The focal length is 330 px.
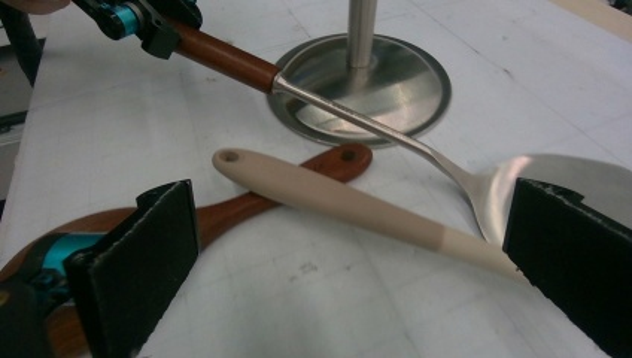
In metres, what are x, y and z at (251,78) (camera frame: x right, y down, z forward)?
(-0.038, -0.057, 0.186)

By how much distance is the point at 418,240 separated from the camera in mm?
153

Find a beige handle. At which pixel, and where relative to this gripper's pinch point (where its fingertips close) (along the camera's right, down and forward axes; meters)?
[336,196], offset (0.001, 0.003, 0.051)

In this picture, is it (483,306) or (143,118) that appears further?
(143,118)

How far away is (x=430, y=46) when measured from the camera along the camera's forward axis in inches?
11.61

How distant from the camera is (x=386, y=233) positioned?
6.24 inches

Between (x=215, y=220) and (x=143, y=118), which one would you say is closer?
(x=215, y=220)

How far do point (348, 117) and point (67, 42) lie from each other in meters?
0.316

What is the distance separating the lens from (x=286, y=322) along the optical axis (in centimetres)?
15.4

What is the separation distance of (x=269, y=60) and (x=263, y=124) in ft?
0.275

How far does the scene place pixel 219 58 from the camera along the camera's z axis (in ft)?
0.612

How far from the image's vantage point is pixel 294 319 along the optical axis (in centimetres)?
15.5

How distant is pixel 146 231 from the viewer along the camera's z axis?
0.216 ft

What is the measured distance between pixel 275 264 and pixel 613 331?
0.135 meters

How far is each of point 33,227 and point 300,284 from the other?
165 millimetres

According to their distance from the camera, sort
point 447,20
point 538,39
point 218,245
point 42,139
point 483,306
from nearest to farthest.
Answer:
1. point 483,306
2. point 218,245
3. point 42,139
4. point 538,39
5. point 447,20

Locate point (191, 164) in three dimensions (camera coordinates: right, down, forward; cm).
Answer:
(-8.4, -0.9, 21.7)

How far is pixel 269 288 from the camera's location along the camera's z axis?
164mm
